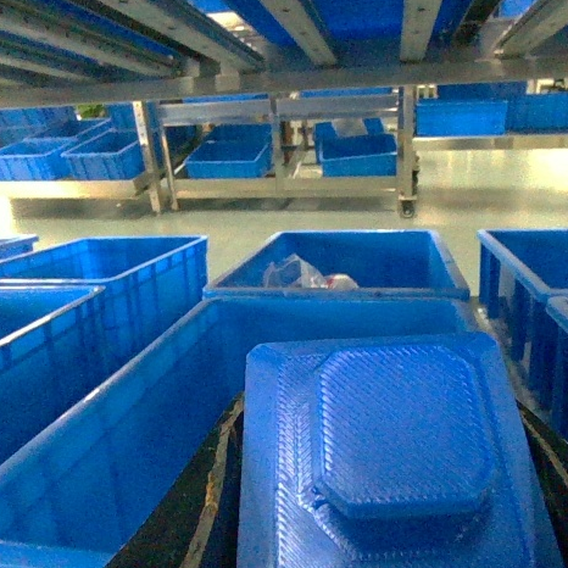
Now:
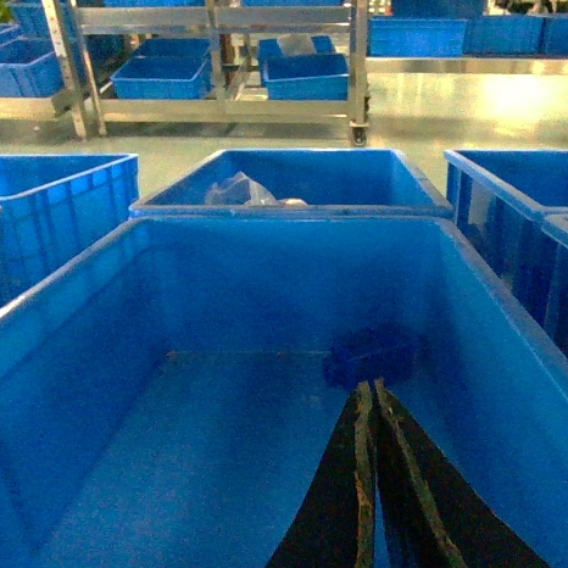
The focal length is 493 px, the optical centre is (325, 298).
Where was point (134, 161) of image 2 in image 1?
[204, 242]
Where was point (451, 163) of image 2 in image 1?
[482, 243]
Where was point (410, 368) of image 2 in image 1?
hidden
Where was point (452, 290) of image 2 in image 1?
hidden
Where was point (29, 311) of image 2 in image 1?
[136, 372]
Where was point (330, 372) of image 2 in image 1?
hidden
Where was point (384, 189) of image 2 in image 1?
[423, 263]
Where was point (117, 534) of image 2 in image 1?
hidden
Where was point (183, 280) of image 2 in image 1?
[244, 348]
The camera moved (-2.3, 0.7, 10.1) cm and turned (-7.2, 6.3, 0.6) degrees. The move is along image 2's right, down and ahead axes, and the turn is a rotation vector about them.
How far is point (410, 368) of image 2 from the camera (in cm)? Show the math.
Match in image 1: hidden, so can't triangulate
Depth by eye ≈ 48.5 cm
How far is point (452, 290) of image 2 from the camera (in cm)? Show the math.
Match in image 1: hidden, so can't triangulate
Depth by eye ≈ 40.7 cm
